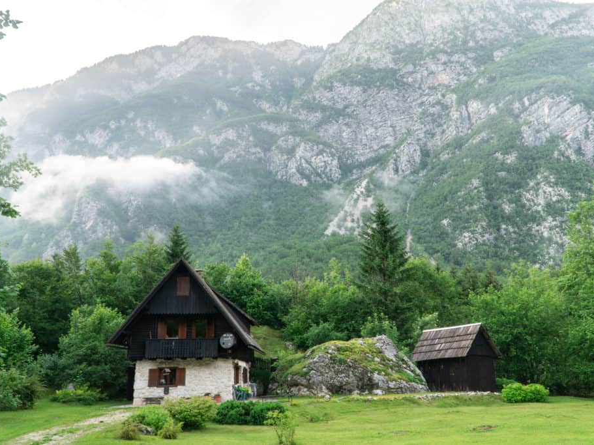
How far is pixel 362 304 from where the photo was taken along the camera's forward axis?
2073 inches

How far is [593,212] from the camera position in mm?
52535

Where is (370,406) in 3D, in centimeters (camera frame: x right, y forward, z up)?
(431, 2925, -1078)

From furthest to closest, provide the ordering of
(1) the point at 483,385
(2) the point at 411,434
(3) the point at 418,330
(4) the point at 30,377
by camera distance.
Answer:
(3) the point at 418,330 > (1) the point at 483,385 > (4) the point at 30,377 > (2) the point at 411,434

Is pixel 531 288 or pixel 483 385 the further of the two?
pixel 531 288

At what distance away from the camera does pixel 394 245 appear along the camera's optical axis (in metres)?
54.6

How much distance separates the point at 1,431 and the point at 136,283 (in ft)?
127

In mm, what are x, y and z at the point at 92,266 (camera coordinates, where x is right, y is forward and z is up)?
(-27726, 68817, -6024)

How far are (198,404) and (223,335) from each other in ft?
43.6

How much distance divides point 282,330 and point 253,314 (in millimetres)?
4460

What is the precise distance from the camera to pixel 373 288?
51914mm

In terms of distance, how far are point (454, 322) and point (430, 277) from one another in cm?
641

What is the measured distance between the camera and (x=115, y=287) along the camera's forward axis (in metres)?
58.8

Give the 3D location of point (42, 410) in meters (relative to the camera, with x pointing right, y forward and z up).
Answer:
(-15.26, 30.56, -11.32)

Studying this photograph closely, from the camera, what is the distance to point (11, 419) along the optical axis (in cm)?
2616

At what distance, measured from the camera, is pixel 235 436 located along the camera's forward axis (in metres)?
20.1

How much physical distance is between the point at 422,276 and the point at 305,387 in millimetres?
33637

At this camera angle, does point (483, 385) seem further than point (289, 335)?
No

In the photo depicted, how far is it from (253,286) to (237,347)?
1077 inches

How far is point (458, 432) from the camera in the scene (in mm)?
18949

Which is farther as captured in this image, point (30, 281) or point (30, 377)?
point (30, 281)

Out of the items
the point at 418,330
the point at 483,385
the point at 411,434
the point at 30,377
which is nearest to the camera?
the point at 411,434

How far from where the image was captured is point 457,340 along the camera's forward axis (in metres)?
39.6
